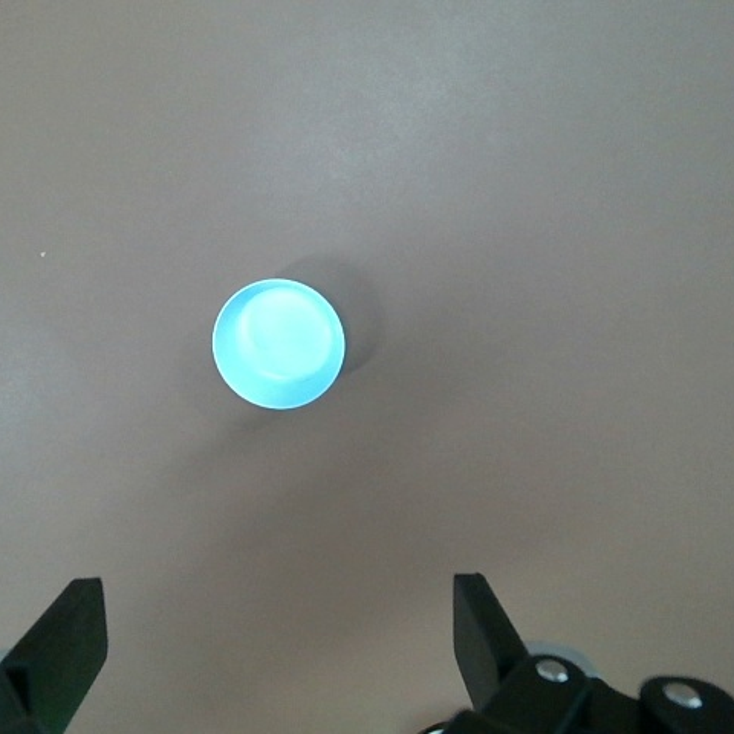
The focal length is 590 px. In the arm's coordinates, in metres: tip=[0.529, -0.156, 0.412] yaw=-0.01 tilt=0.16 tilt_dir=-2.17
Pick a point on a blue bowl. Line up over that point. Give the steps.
Blue bowl: pixel (279, 340)
Where the gripper would land: (340, 331)
Offset right in the picture ≈ -0.061 m
Offset up in the picture ≈ -0.016 m
Picture right, in the arm's axes = (cos(yaw), sin(yaw)) = (cos(-0.01), sin(-0.01)) = (1.000, -0.010)
Picture up, in the arm's axes = (-sin(yaw), cos(yaw)) = (0.010, 1.000)
Move = offset right × picture right + offset up × picture up = -0.061 × (1.000, -0.010) + (-0.016) × (0.010, 1.000) = (-0.061, -0.015) m
Target = tip + move = (0.529, -0.156) + (-0.061, -0.015) = (0.468, -0.171) m
Length of the move = √((-0.061)² + (-0.015)²) = 0.063 m
Lined up already (within 0.02 m)? 0.063 ≥ 0.02, so no
